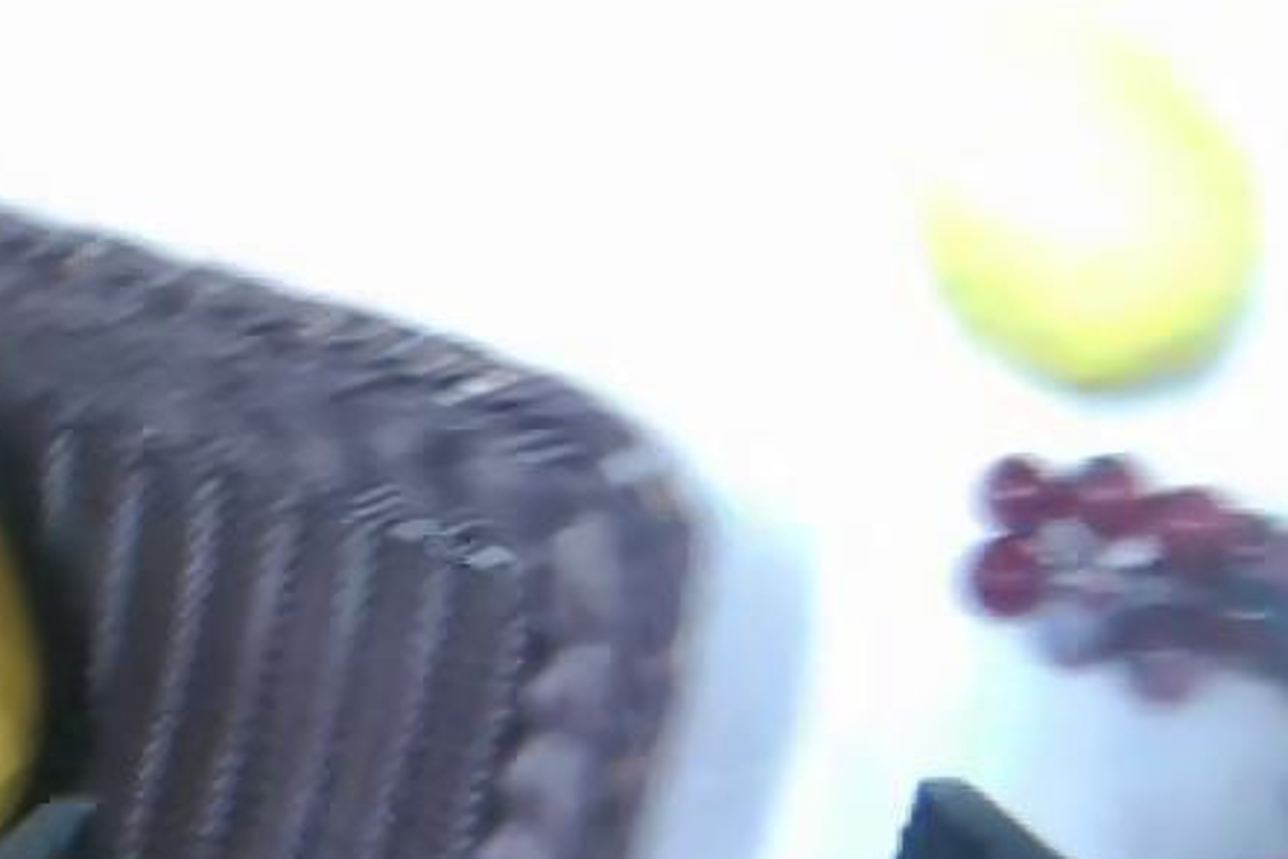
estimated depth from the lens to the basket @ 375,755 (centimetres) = 34.3
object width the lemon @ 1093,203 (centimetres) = 7.2
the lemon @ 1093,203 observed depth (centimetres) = 28.3
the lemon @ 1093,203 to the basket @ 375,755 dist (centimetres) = 19.6
